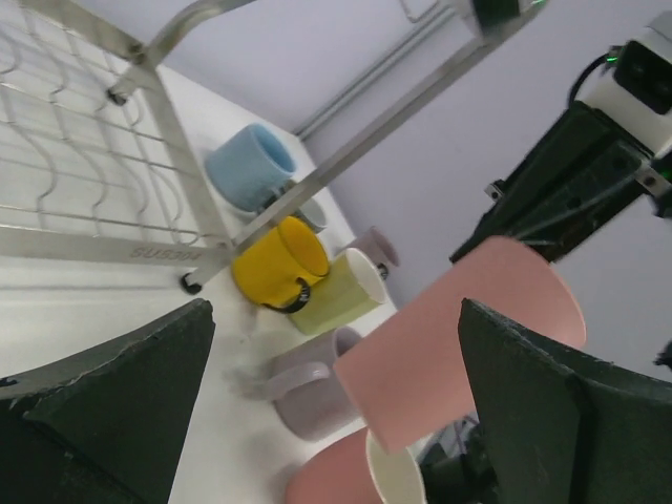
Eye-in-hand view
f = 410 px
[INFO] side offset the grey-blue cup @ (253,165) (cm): left: 12
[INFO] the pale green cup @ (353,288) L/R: right
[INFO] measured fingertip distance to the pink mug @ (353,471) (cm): 23
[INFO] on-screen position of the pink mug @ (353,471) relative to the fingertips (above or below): below
